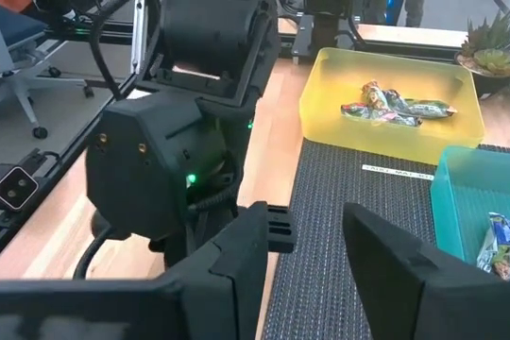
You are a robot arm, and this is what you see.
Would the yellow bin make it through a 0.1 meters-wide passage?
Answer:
no
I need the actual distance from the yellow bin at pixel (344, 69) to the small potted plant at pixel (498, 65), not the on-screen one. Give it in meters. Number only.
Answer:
0.255
